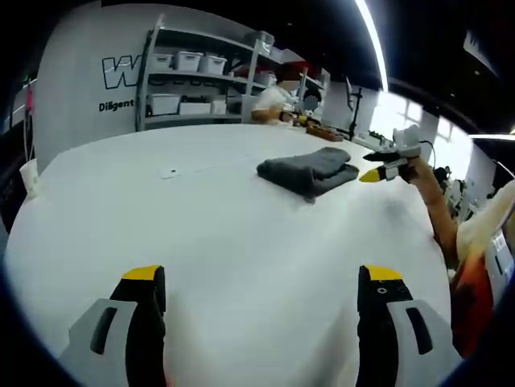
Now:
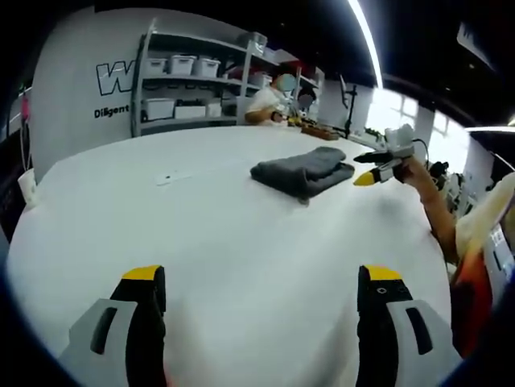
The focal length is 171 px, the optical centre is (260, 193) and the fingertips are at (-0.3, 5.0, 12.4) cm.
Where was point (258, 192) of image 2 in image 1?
[264, 189]
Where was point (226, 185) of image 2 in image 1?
[232, 182]
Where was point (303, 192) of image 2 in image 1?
[309, 190]
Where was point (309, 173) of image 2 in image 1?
[316, 172]
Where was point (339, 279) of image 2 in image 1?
[339, 279]
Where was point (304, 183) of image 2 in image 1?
[311, 181]
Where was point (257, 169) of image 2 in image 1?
[264, 167]
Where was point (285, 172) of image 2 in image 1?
[292, 170]
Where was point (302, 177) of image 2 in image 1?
[310, 175]
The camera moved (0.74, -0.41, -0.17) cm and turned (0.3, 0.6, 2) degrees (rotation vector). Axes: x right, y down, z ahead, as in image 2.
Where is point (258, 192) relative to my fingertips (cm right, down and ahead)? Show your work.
Same point in image 1: (264, 189)
Lens distortion: small
Without the rotation = (264, 189) rotated by (-0.3, -0.6, -2) degrees = (262, 190)
Shift in x = 262 − 258 = 4 px, too small to triangulate
Depth by eye ≈ 32.5 cm
Right of the camera = (x − centre x) × depth / focal length = (258 − 260) × 32.5 / 171 = -0.4 cm
Down from the camera = (y − centre y) × depth / focal length = (192 − 193) × 32.5 / 171 = -0.2 cm
Offset = (right, down, depth) − fingertips = (-0.4, -0.2, 32.5) − (-0.3, 5.0, 12.4) = (-0.1, -5.2, 20.1) cm
Would the fingertips close on that exact spot? no
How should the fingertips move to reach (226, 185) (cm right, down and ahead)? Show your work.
Same point in image 1: (232, 182)
Lens distortion: small
Without the rotation = (232, 182) rotated by (-0.3, -0.6, -2) degrees = (230, 184)
Shift in x = 230 − 226 = 4 px, too small to triangulate
Depth by eye ≈ 33.0 cm
Right of the camera = (x − centre x) × depth / focal length = (226 − 260) × 33.0 / 171 = -6.6 cm
Down from the camera = (y − centre y) × depth / focal length = (185 − 193) × 33.0 / 171 = -1.5 cm
Offset = (right, down, depth) − fingertips = (-6.6, -1.5, 33.0) − (-0.3, 5.0, 12.4) = (-6.3, -6.5, 20.6) cm
Would the fingertips close on that exact spot? no
